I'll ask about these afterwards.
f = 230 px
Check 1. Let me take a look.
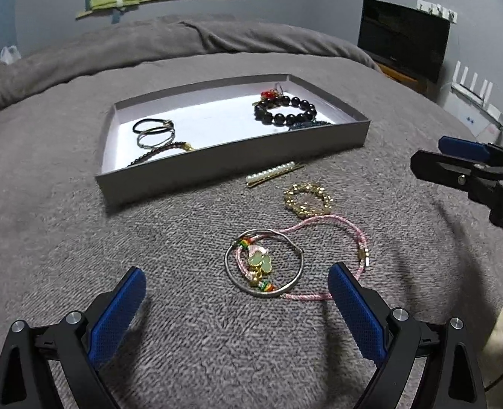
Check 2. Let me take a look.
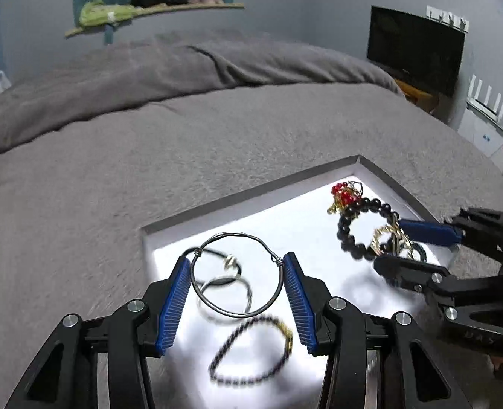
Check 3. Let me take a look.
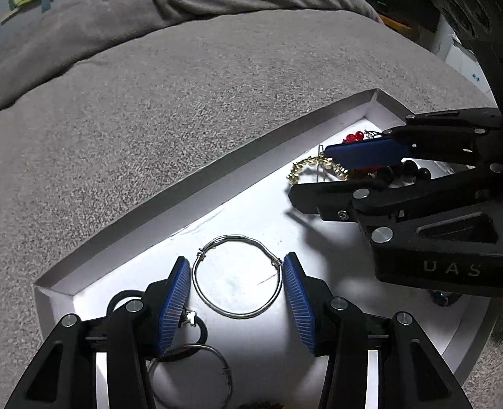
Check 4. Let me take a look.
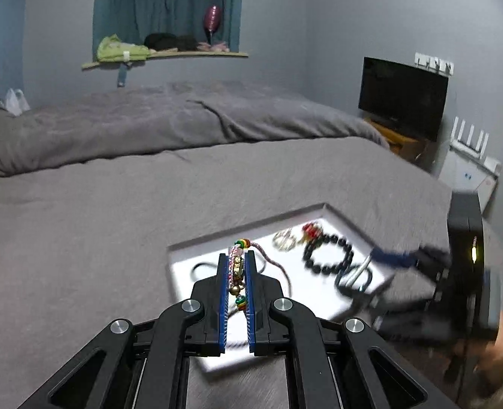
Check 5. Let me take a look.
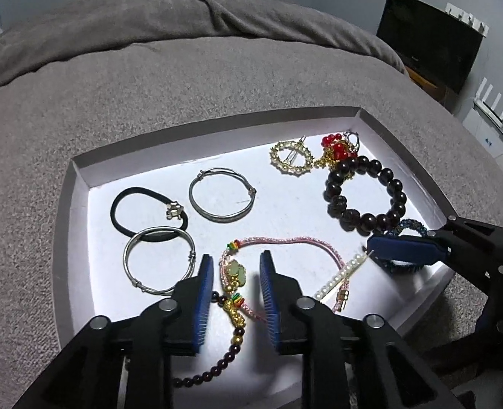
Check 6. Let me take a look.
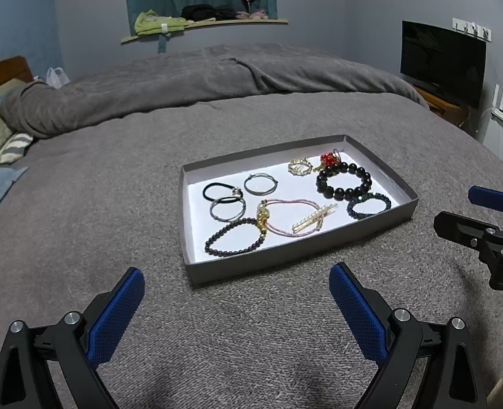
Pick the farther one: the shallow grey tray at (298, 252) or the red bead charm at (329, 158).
The red bead charm.
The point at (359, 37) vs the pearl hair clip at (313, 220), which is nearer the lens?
The pearl hair clip at (313, 220).
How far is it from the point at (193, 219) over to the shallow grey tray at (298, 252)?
Approximately 14.6 cm.
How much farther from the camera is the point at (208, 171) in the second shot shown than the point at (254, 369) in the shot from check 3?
22.0 cm.
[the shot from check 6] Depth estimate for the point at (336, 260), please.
Approximately 23.1 cm.
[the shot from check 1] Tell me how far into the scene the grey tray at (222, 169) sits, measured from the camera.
Approximately 19.6 cm.
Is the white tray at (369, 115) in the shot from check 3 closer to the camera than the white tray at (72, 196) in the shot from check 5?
No.
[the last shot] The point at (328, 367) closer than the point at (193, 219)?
Yes.
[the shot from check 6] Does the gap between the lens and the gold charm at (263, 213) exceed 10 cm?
Yes.
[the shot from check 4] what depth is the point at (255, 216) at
Approximately 43.5 cm.
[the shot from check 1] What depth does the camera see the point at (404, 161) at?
Approximately 24.5 cm.
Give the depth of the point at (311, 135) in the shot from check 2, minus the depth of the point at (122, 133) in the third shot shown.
21.3 cm.
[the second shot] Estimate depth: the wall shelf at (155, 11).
Approximately 133.0 cm.
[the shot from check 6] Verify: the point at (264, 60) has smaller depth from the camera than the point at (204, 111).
No.
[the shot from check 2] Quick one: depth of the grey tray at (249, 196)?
Approximately 24.7 cm.
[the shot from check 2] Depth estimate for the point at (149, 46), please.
Approximately 72.4 cm.
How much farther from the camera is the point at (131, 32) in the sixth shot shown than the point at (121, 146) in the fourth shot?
86.6 cm.
